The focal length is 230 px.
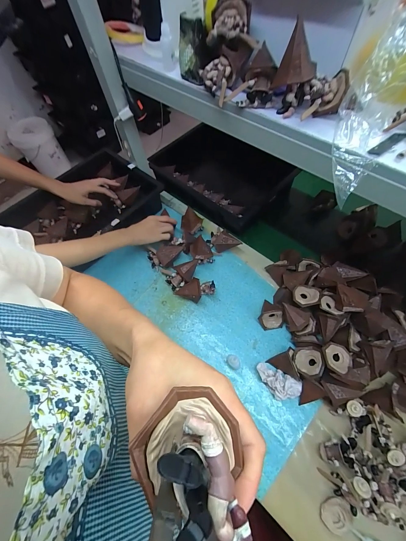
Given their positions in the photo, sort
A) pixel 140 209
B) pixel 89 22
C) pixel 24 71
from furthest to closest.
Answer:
pixel 24 71 > pixel 140 209 > pixel 89 22

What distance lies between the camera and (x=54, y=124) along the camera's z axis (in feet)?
6.657

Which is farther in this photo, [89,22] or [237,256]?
[237,256]

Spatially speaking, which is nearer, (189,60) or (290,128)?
(290,128)

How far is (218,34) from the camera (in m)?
0.391

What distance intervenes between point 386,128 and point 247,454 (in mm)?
469

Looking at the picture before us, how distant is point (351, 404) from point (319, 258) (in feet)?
1.233

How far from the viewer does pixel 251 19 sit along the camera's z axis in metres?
0.408

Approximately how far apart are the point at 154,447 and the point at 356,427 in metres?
0.517

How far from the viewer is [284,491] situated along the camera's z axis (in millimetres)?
453

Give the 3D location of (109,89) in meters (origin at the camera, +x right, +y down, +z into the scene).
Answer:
(-0.226, -0.438, 0.563)

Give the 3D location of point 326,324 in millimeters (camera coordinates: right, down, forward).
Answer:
(277, 121, 521)

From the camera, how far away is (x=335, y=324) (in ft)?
1.692

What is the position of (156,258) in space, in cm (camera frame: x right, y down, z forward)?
(-13.3, -3.4, 66.5)

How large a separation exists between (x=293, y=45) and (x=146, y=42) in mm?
374

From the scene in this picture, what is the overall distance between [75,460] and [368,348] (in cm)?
54.5

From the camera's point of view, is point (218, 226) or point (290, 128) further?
point (218, 226)

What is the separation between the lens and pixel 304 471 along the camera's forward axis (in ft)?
1.512

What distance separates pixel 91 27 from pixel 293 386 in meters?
0.837

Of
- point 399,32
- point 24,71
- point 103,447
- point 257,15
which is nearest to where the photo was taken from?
point 103,447

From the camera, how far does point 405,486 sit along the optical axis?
40.4cm

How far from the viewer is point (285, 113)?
15.20 inches

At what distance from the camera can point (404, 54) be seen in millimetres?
326
